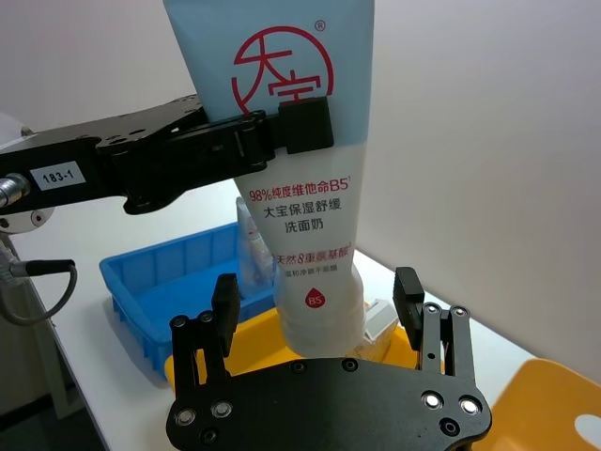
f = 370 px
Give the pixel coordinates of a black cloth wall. I can't find the black cloth wall in this picture.
Which of the two, the spot at pixel (x=309, y=176) or the spot at pixel (x=33, y=336), is further from the camera? the spot at pixel (x=33, y=336)
Where in the image can you see the pale blue-and-white squeeze tube? (x=299, y=179)
What's the z-distance of the spot at pixel (x=324, y=71) from the camera? Measure in cm. roughly 10.9 centimetres
